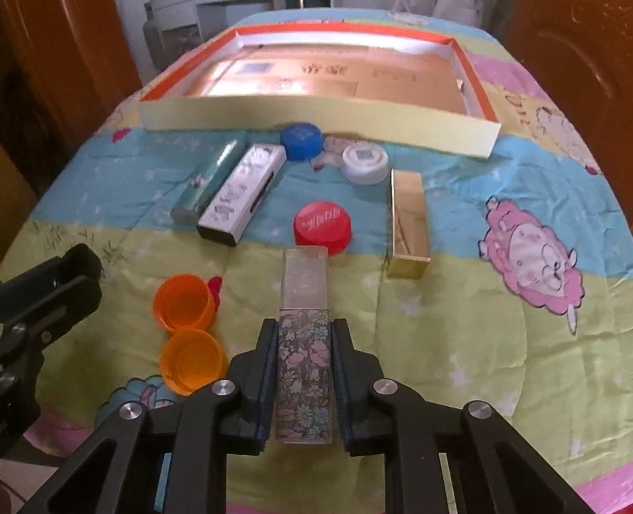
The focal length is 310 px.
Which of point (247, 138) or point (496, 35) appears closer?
point (247, 138)

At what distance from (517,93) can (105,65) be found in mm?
493

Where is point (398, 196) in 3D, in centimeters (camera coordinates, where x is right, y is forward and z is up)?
(4.3, 15.6, 3.1)

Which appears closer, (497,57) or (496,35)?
(497,57)

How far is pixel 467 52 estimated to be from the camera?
34.7 centimetres

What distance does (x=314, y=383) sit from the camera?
10.3 cm

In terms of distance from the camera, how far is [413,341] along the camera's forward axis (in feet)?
0.427

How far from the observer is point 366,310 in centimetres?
14.0

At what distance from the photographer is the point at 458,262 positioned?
15.1cm

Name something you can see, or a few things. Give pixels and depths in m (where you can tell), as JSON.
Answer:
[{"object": "clear floral-patterned box", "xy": [304, 346]}, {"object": "shallow orange-rimmed tray", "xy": [313, 119], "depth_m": 0.206}, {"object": "cartoon-print quilt", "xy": [487, 321], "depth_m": 0.132}]

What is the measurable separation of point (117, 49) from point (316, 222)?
0.352 m

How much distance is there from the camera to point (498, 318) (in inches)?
5.22

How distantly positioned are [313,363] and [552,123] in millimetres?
342

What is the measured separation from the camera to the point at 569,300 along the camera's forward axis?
13.3cm

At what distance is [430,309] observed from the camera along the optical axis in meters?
0.138

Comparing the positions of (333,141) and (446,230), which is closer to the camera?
(446,230)

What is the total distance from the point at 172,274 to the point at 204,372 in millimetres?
62

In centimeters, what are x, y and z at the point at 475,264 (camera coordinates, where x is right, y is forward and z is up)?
(8.6, 15.0, -0.4)
